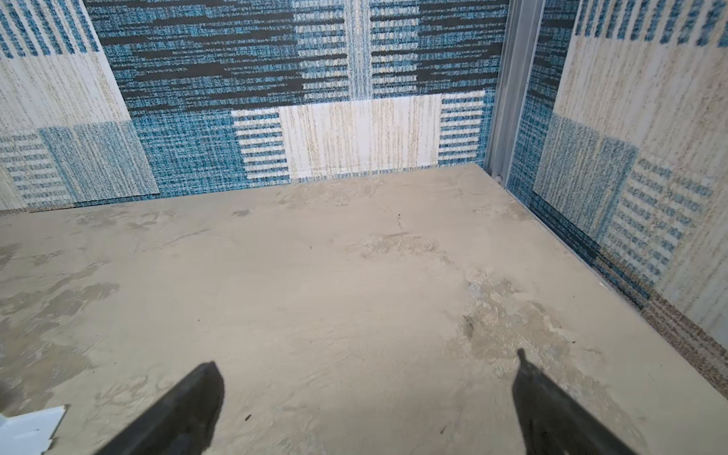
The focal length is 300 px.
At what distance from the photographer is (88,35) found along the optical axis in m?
0.378

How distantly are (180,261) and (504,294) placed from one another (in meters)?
0.337

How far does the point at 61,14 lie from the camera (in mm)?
363

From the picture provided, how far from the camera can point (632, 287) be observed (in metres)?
0.305

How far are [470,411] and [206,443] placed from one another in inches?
6.74

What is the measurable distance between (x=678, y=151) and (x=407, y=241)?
0.812ft

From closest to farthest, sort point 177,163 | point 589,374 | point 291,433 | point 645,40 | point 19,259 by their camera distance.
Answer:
point 291,433
point 589,374
point 645,40
point 19,259
point 177,163

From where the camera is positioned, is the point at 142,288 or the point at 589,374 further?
the point at 142,288

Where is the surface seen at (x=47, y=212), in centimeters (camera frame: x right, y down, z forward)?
(-45.6, -2.2, 43.7)

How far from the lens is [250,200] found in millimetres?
438

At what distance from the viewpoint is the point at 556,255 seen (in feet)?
1.040

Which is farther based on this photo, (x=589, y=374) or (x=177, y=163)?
(x=177, y=163)

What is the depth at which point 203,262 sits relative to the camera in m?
0.335

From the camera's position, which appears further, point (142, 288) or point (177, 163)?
point (177, 163)

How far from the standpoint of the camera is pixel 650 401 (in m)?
0.204

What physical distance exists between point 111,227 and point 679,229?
0.616 m

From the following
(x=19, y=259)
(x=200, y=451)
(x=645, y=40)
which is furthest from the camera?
(x=19, y=259)

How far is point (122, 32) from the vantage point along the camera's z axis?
380 millimetres

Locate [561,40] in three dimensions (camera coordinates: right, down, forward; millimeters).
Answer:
(242, -215, 358)

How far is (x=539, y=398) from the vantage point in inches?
3.30

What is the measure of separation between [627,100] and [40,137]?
2.415ft

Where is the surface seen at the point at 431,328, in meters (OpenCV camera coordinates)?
(0.056, 0.078, 0.255)

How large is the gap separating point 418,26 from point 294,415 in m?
0.450
